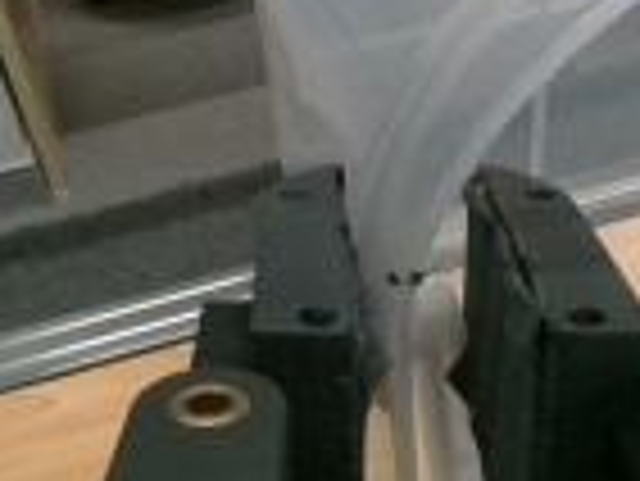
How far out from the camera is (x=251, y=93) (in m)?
1.62

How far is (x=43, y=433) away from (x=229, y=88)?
128.0 centimetres

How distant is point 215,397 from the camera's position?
0.07 meters

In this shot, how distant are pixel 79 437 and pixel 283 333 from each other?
0.34 metres

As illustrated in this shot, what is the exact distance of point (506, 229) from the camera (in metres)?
0.09

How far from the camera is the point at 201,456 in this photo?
0.07m

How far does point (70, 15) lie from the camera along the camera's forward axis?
1879 millimetres

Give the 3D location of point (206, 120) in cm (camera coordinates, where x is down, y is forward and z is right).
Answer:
(-19.6, 158.4, -18.4)

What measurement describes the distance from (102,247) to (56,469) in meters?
1.02

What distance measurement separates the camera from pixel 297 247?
0.09 meters

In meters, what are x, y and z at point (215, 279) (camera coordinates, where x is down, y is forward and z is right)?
(0.050, 1.322, -0.140)

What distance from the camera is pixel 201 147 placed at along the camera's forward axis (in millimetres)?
1532

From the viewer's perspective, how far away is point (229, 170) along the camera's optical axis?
1.48 m

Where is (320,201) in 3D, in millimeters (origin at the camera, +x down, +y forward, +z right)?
(-4, 105, 0)

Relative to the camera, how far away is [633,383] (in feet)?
0.26
